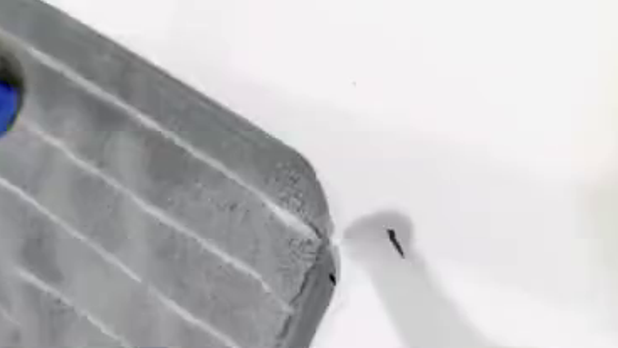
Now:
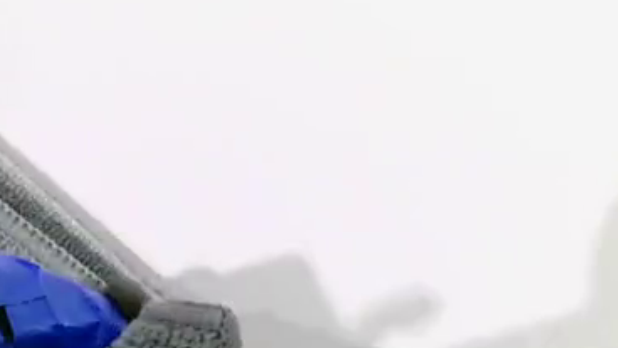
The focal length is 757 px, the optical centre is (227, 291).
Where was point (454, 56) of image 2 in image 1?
out of view
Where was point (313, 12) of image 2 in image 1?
out of view
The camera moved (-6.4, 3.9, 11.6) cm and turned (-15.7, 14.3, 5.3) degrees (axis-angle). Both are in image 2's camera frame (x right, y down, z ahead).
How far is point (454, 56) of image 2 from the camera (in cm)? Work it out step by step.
In image 1: out of view, so can't triangulate
Depth by eye ≈ 13.5 cm
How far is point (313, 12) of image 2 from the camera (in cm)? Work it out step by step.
In image 1: out of view, so can't triangulate
Depth by eye ≈ 13.9 cm
